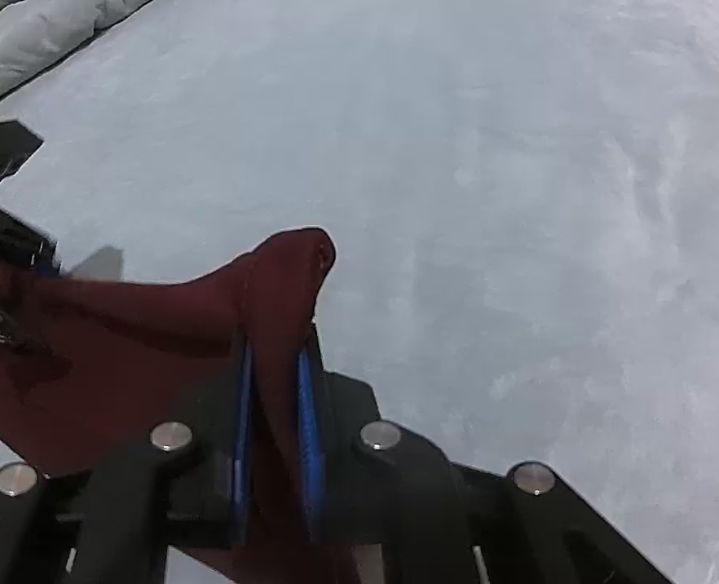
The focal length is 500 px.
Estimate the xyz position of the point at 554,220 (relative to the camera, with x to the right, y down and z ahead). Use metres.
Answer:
(0.128, -0.042, 0.309)

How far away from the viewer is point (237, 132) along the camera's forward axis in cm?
44.4

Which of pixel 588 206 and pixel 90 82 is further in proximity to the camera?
pixel 90 82

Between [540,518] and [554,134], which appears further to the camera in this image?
[554,134]

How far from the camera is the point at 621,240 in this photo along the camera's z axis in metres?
0.287

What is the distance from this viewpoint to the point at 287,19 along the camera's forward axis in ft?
1.798

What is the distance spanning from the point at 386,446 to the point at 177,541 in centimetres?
3.8

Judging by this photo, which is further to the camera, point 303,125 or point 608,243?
point 303,125

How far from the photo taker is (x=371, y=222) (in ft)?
1.142

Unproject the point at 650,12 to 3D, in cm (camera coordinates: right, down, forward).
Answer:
(31.6, -26.3, 39.7)

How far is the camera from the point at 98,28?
0.687 m

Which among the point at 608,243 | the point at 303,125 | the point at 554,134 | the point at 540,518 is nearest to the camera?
the point at 540,518

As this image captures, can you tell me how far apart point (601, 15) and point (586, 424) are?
0.399 meters

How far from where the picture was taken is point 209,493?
0.074 meters

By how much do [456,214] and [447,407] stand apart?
133 mm

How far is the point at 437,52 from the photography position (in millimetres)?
438

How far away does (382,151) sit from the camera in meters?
0.385

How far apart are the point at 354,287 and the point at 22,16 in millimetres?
790

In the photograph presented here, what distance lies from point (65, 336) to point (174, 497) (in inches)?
10.79

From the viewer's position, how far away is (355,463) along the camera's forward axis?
0.083 meters

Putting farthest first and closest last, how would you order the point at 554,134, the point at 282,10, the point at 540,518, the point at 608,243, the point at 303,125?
the point at 282,10 → the point at 303,125 → the point at 554,134 → the point at 608,243 → the point at 540,518

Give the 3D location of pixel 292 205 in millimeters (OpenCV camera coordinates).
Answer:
(-51, -65, 377)

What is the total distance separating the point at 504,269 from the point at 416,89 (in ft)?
0.663
